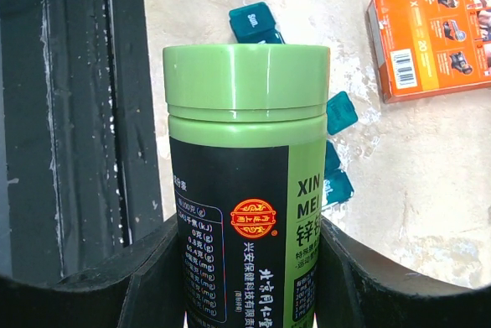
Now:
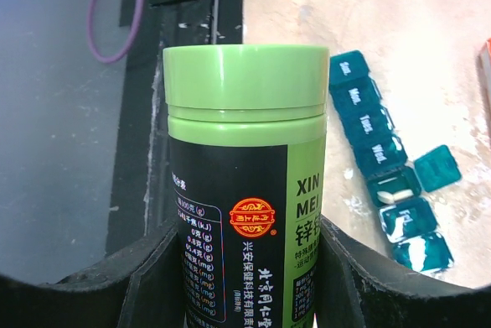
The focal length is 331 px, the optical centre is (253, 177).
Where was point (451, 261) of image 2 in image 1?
[352, 192]
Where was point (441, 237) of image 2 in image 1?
[344, 173]
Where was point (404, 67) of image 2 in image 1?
[305, 20]
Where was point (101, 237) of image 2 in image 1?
[3, 214]
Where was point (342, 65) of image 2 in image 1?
[249, 16]
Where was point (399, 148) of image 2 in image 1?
hidden
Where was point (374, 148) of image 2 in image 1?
hidden
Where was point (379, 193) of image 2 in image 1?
hidden
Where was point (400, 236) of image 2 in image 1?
hidden
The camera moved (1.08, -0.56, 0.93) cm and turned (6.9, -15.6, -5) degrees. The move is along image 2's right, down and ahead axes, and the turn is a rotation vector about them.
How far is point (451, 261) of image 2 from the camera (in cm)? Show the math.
In image 1: (352, 192)
Lens distortion: small
Without the rotation = (352, 192) rotated by (-6.9, 15.6, 5) degrees = (460, 252)
Parallax in x = 460 − 451 = 9 px, too small to triangulate
Depth by eye ≈ 24.5 cm
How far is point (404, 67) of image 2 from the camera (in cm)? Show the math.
In image 1: (305, 20)
Lens distortion: small
Without the rotation = (305, 20) rotated by (-6.9, 15.6, 5) degrees = (412, 64)
Parallax in x = 412 − 404 = 8 px, too small to triangulate
Depth by eye ≈ 30.8 cm
